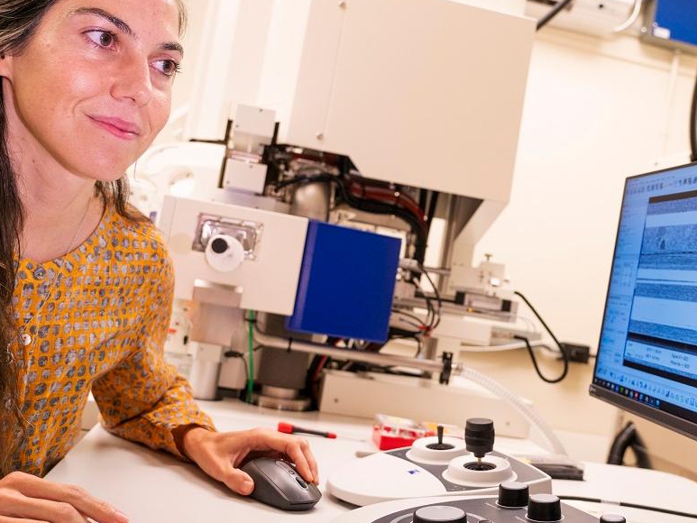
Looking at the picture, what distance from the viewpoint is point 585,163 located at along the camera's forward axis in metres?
3.34

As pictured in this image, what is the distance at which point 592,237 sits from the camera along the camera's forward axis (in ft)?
10.9

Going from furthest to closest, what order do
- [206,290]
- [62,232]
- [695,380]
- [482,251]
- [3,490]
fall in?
[482,251] → [206,290] → [62,232] → [695,380] → [3,490]

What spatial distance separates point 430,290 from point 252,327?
1.83 ft

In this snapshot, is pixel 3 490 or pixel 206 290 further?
pixel 206 290

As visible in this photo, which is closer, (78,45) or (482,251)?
(78,45)

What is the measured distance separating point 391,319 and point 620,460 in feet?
3.87

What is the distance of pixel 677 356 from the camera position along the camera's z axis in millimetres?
803

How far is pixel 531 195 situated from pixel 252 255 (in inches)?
84.2

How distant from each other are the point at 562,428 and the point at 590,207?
103cm

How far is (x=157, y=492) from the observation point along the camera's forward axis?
0.88 m

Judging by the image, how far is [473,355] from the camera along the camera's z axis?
3.19 metres

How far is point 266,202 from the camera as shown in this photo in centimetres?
157

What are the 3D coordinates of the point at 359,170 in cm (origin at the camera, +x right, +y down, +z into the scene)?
(2, -19, 151)

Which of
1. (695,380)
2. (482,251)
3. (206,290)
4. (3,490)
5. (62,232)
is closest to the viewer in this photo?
(3,490)

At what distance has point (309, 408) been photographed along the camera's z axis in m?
1.61

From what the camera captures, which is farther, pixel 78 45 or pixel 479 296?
pixel 479 296

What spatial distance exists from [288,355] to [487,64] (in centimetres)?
76

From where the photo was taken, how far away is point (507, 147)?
1.55m

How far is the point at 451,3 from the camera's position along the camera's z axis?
1.51 m

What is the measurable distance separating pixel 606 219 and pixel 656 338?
2.64 metres

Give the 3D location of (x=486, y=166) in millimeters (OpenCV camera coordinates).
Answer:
(298, -205, 1545)

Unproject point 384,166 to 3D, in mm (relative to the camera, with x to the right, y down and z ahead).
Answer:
(76, -198, 1508)
